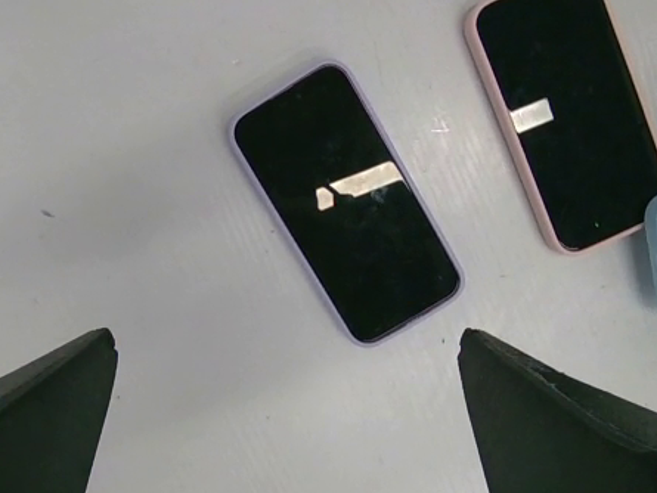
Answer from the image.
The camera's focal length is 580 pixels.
Operator: Distance from camera to the pink-edged phone @ (564, 104): does it exceed 700 mm?
Robot: No.
Operator: Depth to pixel (487, 99), please. Measure in millimetres. Roughly is fine. Just the number.
Robot: 332
Operator: How far back is pixel (136, 427) relative to pixel (24, 408), as seen by the camera in millimetres? Roughly is fine. Just the number.
Robot: 236
Operator: How far back from the lens is the lavender-edged phone @ (347, 202) in millimetres? Roughly is fine. Just the number.
Robot: 320
Operator: How much distance lies between pixel (136, 427) and pixel (24, 408), point to point in millimetres? Roughly is fine. Just the number.
Robot: 256
Operator: Pixel (518, 197) closer than 200 mm to the lens?
Robot: No.
Operator: Estimate the camera's range to pixel (378, 80). Measure in millimetres. Roughly is fine. Just the number.
Robot: 325
